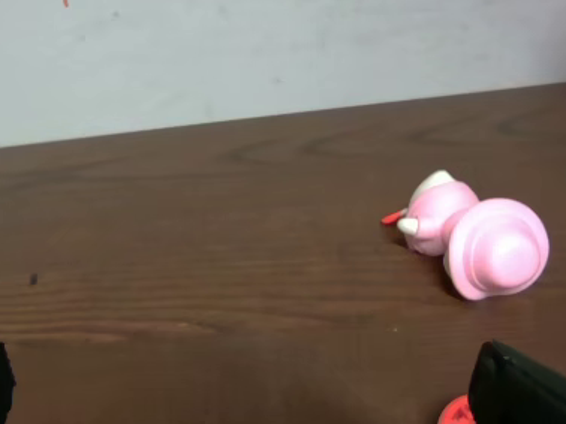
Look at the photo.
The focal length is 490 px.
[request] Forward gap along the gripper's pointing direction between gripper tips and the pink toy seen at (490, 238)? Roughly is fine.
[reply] About 18 cm
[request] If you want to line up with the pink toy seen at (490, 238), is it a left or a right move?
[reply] Right
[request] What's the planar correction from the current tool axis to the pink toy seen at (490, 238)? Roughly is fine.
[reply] Right: 16 cm / down: 8 cm
